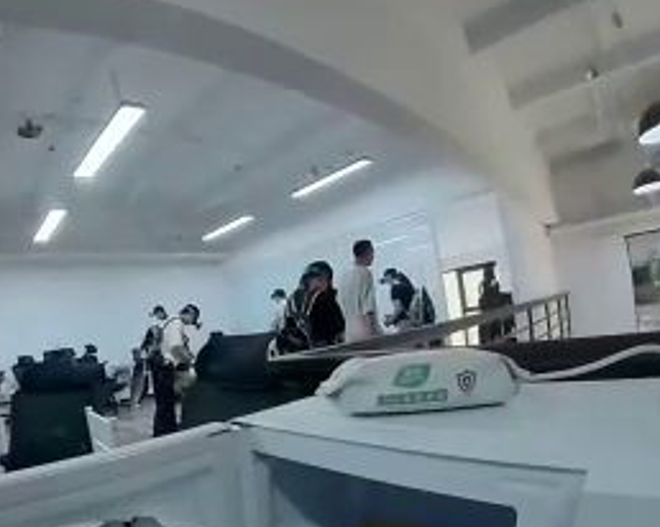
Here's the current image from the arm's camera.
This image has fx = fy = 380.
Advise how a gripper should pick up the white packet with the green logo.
Grip its sides gently, without squeezing hard.

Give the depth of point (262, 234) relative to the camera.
It's 6.13 m away.

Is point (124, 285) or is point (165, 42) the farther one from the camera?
Probably point (124, 285).

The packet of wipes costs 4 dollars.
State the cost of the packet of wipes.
4 dollars

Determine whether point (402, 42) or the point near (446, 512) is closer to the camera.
Looks like the point near (446, 512).

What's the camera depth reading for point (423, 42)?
Estimated at 3.11 m.

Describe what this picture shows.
A bright, white-walled room with several people standing in the background, dark chairs to the left, and a soft white packet with a green logo on a white surface in the foreground.

